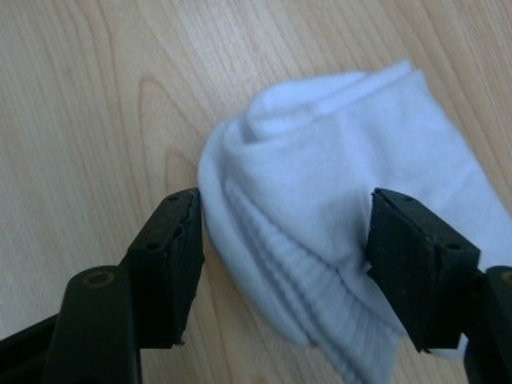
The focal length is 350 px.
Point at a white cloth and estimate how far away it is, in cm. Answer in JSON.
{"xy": [338, 135], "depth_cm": 9.6}
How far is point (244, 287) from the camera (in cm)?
10.2
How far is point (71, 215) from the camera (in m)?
0.120
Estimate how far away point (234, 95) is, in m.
0.130
